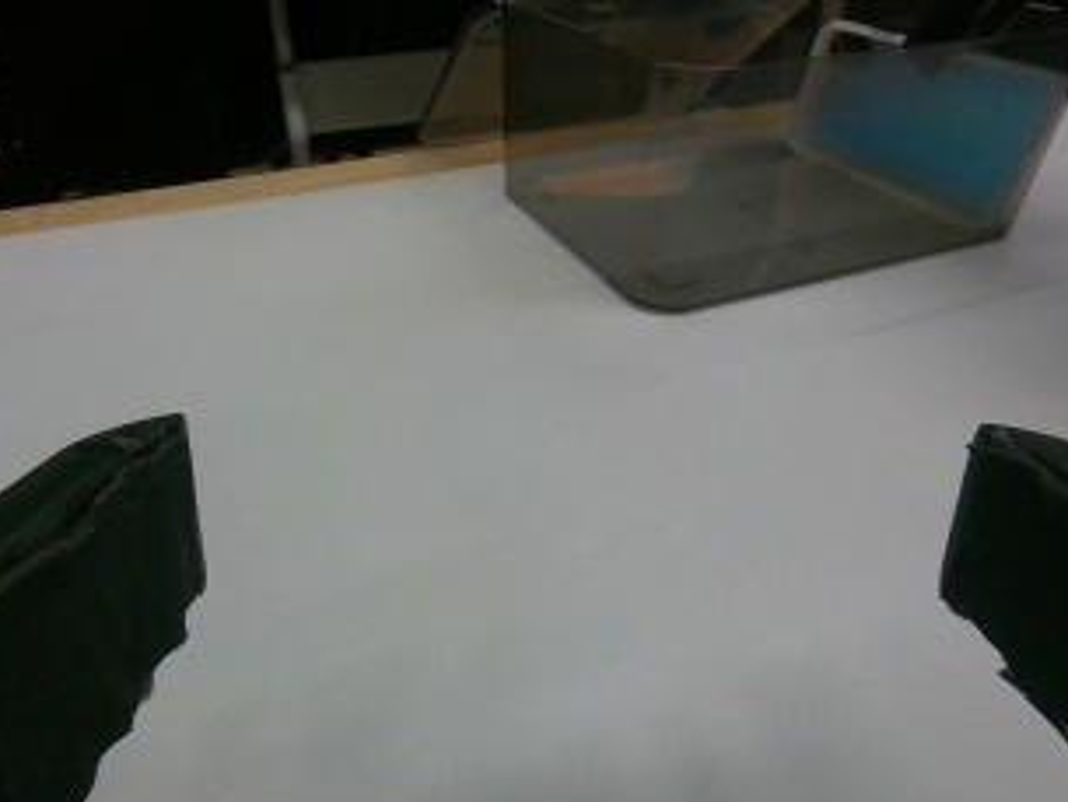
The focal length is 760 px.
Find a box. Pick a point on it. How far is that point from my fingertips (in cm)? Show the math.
Where the fingertips would meet: at (569, 464), depth ≈ 11.2 cm
Box: at (740, 194), depth ≈ 29.4 cm
Forward = object depth - fingertip depth = 29.4 - 11.2 = 18.2 cm
Right of the fingertips ≈ 8.4 cm
Down from the fingertips ≈ -9.4 cm
Straight-line distance = √(forward² + right² + down²) = √(18.2² + 8.4² + (-9.4)²) = 22.1 cm
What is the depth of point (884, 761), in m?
0.167
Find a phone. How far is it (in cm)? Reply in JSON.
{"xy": [919, 117], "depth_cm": 30.9}
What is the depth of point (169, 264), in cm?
35.8
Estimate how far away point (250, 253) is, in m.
0.367
